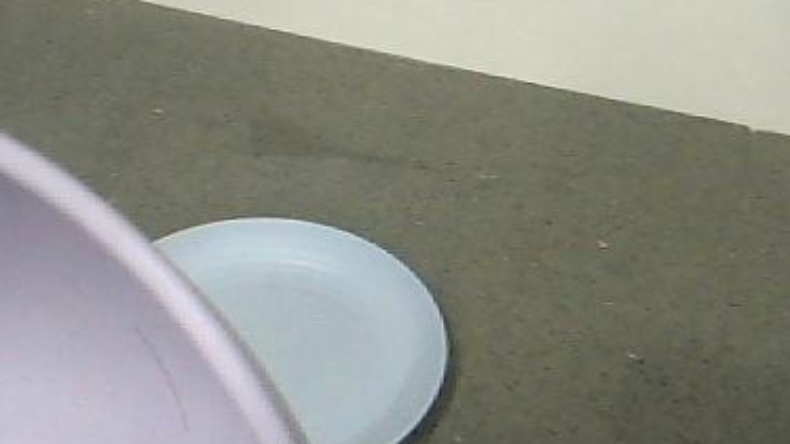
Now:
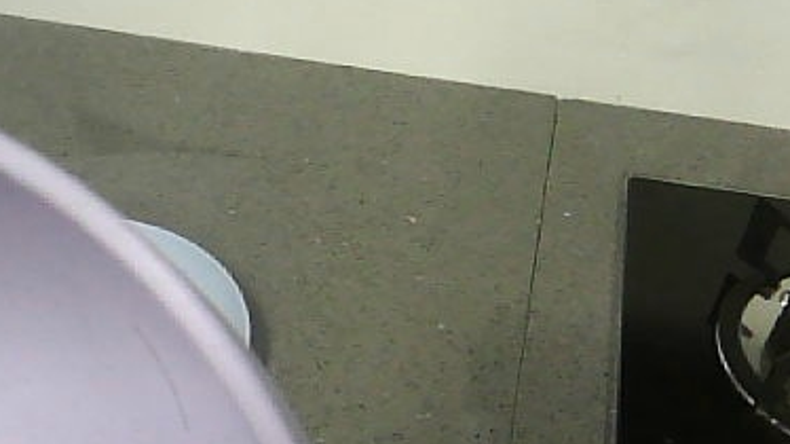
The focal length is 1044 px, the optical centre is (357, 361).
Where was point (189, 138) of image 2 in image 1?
[378, 147]
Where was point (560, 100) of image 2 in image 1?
[754, 131]
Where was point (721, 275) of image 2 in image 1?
out of view
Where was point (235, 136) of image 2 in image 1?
[423, 147]
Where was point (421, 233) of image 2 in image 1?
[611, 258]
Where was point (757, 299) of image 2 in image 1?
out of view
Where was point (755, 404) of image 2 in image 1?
out of view
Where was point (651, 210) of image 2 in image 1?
out of view
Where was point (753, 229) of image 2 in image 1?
out of view
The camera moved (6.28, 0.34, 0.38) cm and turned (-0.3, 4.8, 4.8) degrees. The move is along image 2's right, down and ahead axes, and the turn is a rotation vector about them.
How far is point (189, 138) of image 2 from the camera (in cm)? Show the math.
In image 1: (378, 147)
Lens distortion: small
Without the rotation = (378, 147) rotated by (0.3, -4.8, -4.8) degrees = (272, 143)
Parallax in x = 272 - 189 = 83 px
Pixels from centre = 272 - 357 = -85 px
Depth = (focal length * move right - pixels from centre * move ahead) / parallax = (1044 * 6.28 - (-85) * 0.38) / 83 = (6556.32 - (-32.3)) / 83 = 6588.62 / 83 = 79.4 cm
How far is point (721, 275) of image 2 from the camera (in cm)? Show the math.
In image 1: out of view, so can't triangulate
Depth: about 70.5 cm
